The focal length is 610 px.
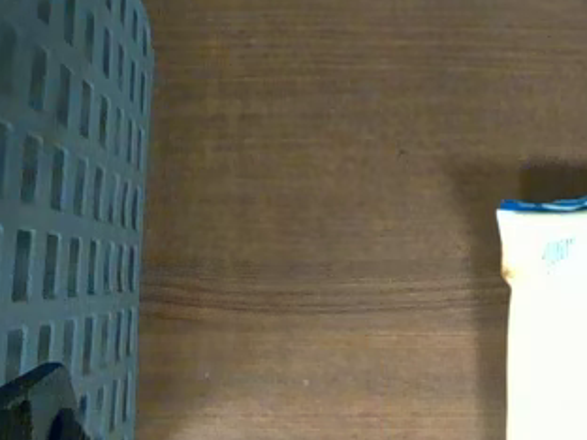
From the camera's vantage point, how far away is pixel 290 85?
0.439 meters

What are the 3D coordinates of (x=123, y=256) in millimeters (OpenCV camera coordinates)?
(-102, 22, 396)

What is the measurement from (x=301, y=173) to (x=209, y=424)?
0.580ft

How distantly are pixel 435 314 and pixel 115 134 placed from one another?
0.231m

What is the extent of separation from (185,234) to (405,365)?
175mm

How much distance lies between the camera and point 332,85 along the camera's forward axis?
43.5cm

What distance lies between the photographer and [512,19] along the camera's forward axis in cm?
41.9

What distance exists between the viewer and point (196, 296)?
43.4 centimetres

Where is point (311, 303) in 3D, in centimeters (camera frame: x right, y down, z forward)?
(1.4, 5.6, 42.1)

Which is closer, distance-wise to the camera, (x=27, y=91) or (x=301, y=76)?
(x=27, y=91)

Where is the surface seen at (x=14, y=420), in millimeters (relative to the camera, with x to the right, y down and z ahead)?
(-36, 26, 87)

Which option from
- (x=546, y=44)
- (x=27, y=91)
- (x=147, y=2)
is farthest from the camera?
(x=147, y=2)

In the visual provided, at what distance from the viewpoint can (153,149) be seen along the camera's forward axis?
1.476ft

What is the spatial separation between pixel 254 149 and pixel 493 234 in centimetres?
17.7

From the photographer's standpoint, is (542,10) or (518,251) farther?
(542,10)

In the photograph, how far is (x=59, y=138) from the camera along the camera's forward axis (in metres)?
0.288

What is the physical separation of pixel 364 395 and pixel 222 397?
0.093 meters

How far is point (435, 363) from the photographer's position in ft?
1.325

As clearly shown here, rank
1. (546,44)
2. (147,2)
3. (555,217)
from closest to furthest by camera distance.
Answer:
(555,217)
(546,44)
(147,2)

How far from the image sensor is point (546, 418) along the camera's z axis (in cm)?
36.7

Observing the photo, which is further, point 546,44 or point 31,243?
point 546,44

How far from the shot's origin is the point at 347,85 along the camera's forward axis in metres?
0.433

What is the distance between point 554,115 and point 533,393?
0.189 metres
